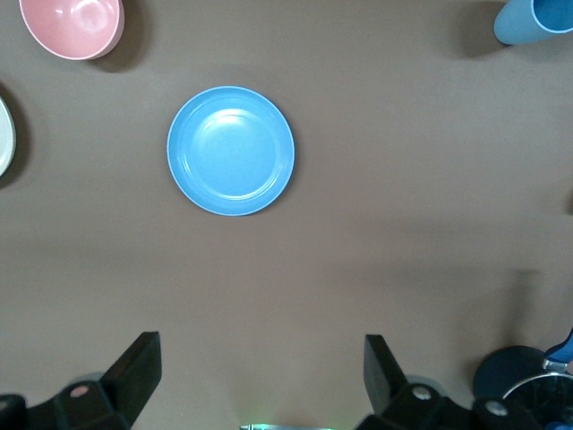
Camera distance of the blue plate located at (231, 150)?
22 inches
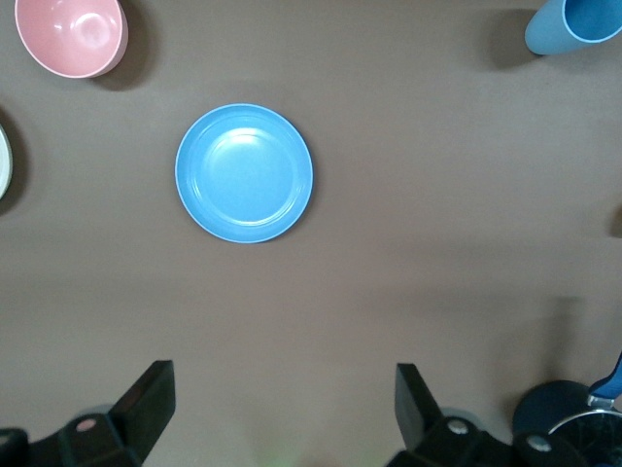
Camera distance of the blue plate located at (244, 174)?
22 inches
